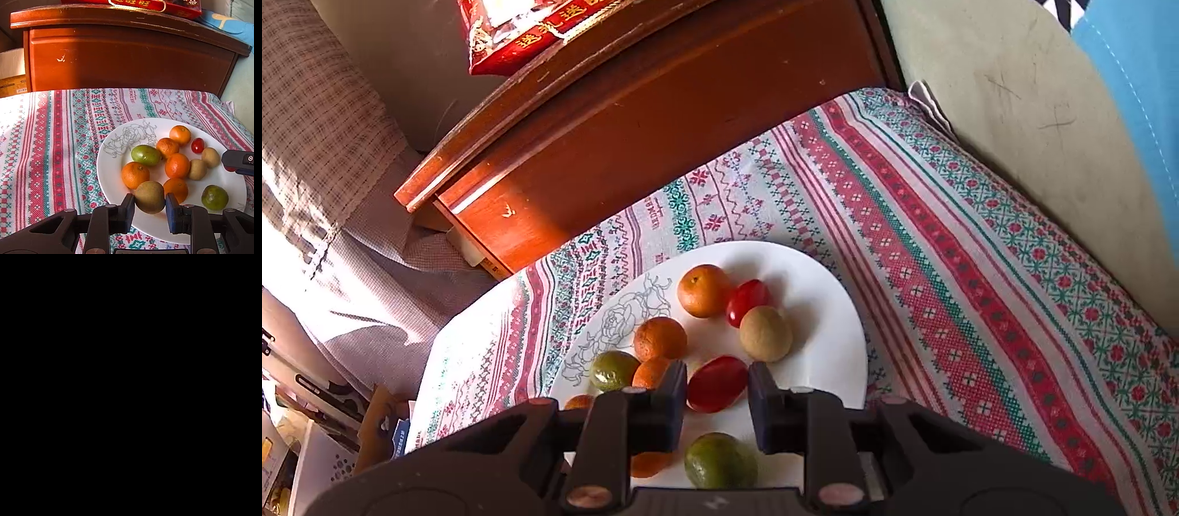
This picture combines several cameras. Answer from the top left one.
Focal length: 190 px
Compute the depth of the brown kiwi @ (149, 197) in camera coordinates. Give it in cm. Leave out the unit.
13.3
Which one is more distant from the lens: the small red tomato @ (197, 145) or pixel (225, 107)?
pixel (225, 107)
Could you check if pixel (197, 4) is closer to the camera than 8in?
no
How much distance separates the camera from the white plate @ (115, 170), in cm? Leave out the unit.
21.8
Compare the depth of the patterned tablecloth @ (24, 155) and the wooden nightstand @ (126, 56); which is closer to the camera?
patterned tablecloth
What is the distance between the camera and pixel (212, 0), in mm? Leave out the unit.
601
